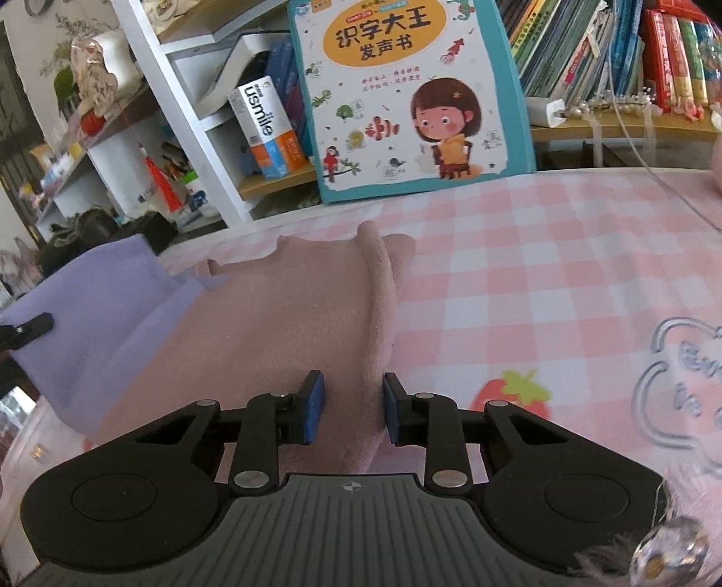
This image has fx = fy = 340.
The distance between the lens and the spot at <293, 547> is 4.0 centimeters.
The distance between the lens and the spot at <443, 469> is 5.9 centimeters.
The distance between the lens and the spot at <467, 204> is 28.1 centimeters.
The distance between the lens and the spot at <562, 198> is 23.4 centimeters.
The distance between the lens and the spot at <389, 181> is 34.5 centimeters.
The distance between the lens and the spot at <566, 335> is 14.9 centimeters.
